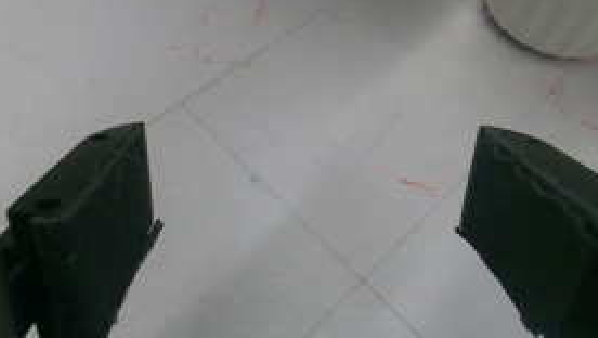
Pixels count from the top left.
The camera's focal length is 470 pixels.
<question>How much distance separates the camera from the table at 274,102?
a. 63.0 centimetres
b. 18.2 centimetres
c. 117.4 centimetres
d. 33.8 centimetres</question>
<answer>b</answer>
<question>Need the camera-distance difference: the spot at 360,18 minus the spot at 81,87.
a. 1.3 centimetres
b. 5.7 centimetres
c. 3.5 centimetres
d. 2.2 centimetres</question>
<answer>c</answer>
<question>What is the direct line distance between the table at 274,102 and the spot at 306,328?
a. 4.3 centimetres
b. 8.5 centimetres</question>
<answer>b</answer>
